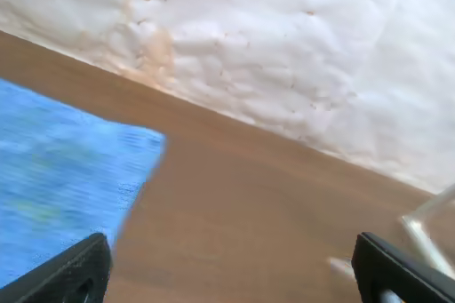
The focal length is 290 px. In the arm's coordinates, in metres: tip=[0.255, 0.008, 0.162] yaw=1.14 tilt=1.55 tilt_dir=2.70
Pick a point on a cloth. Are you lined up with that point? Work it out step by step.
Cloth: at (27, 187)
Spot straight below the gripper: below the picture
Error right in the picture ≈ -0.158 m
Error up in the picture ≈ 0.150 m
Picture right, in the arm's axes = (cos(yaw), sin(yaw)) = (cos(1.14), sin(1.14)) = (0.418, 0.909)
Picture up, in the arm's axes = (-sin(yaw), cos(yaw)) = (-0.909, 0.418)
Move = error right * picture right + error up * picture up = -0.158 * (0.418, 0.909) + 0.150 * (-0.909, 0.418) = (-0.202, -0.081) m
New position = tip + move = (0.255, 0.008) + (-0.202, -0.081) = (0.053, -0.073) m
Distance to move = sqrt((-0.202)^2 + (-0.081)^2) = 0.218 m
Lined up (within 0.02 m)? 0.218 >= 0.02, so no
